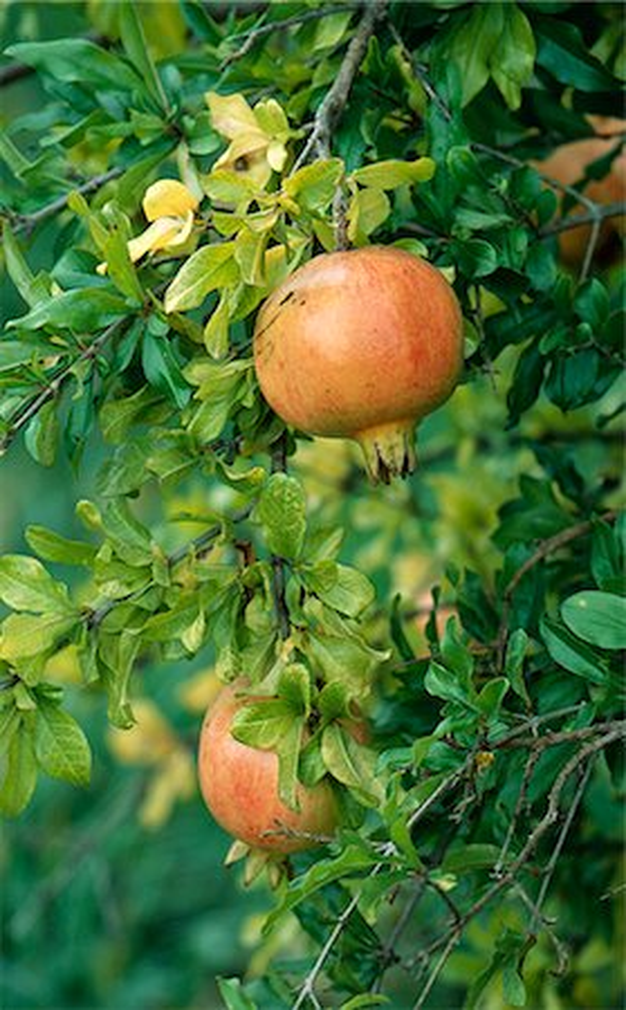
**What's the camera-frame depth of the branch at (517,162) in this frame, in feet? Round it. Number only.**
5

